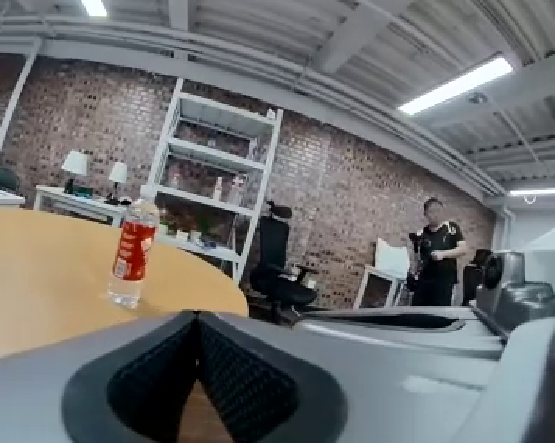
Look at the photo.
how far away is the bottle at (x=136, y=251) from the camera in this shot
34.9 cm.
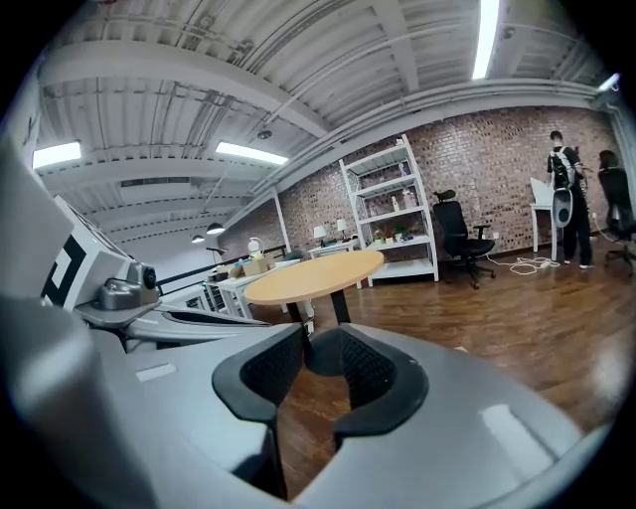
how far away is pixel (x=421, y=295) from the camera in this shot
152.3 cm.
